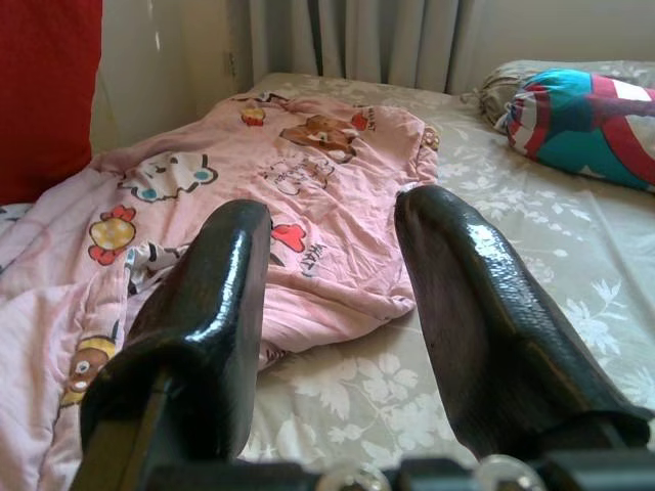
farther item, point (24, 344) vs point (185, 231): Point (185, 231)
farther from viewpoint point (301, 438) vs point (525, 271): Point (301, 438)
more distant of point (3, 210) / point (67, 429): Point (3, 210)
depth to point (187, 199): 73 cm
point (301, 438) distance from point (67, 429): 22 cm
